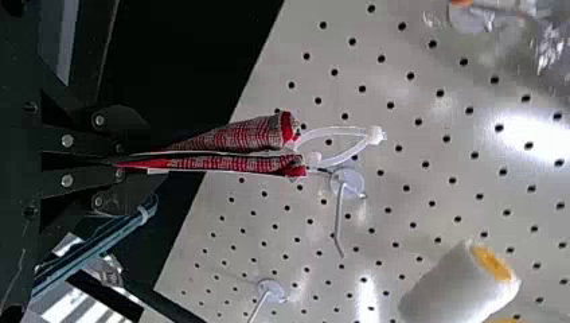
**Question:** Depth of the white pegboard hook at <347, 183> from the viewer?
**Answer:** ~0.287m

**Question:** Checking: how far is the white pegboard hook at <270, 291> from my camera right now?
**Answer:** ~0.355m

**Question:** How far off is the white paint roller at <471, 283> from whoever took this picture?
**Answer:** ~0.188m

